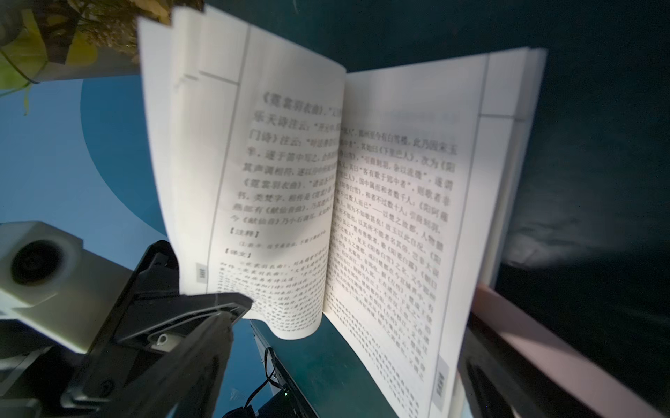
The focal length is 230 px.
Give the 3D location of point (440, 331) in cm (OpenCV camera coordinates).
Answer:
(4.7, 5.4, 10.4)

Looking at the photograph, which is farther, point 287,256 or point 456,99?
point 287,256

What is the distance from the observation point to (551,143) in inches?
2.66

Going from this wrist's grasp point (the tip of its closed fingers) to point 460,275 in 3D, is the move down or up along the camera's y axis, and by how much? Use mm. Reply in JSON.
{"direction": "up", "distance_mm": 24}

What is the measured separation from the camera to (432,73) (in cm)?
8.6

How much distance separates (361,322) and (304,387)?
0.307 metres

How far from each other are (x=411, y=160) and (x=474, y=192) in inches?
1.06

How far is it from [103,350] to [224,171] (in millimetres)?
143

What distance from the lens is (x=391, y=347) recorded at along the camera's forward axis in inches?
5.36

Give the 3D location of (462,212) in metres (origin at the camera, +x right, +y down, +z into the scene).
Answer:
(0.048, 0.004, 0.087)

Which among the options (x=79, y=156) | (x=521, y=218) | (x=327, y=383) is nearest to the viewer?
(x=521, y=218)

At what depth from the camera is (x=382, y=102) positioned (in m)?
0.105

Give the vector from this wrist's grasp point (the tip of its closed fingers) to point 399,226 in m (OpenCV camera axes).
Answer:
(0.026, -0.040, 0.017)

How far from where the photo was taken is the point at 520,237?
0.080 m

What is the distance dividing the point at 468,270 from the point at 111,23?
0.372 metres

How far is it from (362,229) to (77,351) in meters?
0.180

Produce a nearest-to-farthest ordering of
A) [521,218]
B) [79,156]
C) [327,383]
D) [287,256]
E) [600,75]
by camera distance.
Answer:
[600,75], [521,218], [287,256], [327,383], [79,156]

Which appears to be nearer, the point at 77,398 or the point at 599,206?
the point at 599,206

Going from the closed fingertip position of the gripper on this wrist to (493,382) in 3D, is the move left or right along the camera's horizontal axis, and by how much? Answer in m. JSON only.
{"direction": "right", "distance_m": 0.048}

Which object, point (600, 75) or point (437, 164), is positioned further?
point (437, 164)

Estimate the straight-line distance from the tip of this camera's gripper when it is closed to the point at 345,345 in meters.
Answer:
0.130

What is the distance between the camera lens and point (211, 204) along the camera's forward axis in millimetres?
90

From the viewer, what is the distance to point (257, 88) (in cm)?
7.5

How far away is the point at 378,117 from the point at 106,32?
0.313m

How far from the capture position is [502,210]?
8.0 cm

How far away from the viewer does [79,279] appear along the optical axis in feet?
0.468

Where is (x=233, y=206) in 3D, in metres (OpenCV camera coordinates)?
(-0.039, 0.002, 0.092)
